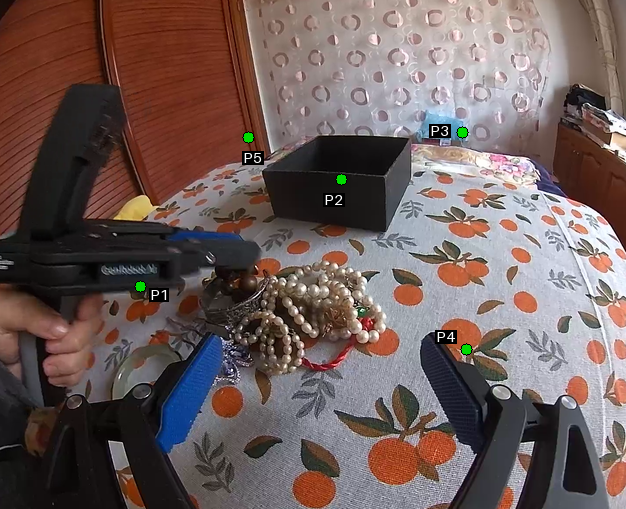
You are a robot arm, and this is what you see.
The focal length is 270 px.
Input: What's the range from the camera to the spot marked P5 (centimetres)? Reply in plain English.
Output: About 131.7 centimeters from the camera.
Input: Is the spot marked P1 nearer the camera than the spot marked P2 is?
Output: Yep.
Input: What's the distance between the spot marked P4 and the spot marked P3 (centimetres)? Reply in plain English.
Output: roughly 198.5 centimeters
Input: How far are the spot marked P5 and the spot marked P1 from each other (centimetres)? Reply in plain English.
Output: Looks like 140.3 centimeters.
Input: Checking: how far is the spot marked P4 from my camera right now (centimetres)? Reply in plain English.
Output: Maybe 13.7 centimeters.
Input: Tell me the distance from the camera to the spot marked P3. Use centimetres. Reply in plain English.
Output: Roughly 158.5 centimeters.
